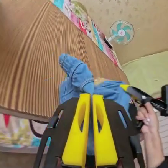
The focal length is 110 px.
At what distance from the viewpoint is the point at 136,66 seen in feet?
7.052

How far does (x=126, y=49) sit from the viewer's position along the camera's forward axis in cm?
199.1

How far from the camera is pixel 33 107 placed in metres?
0.282

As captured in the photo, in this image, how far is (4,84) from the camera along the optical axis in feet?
0.803

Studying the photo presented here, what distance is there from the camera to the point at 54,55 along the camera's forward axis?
47.3 cm

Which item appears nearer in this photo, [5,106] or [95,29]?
[5,106]

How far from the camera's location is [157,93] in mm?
1798

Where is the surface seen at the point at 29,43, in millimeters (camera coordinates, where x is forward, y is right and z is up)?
(379, -215, 160)

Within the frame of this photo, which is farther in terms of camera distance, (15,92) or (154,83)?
(154,83)

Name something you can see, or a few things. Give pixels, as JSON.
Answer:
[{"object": "denim", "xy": [78, 77]}]

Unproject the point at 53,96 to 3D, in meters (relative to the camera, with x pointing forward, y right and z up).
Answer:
(0.363, -0.104, -0.043)

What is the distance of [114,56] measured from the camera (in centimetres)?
151.3

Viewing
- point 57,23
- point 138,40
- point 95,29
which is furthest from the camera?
point 138,40

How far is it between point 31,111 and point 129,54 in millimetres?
2230

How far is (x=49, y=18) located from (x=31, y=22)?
0.188 metres

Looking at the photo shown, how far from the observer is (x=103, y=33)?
168.3 centimetres

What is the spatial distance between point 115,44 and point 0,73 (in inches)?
78.00

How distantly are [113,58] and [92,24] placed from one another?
0.569 meters
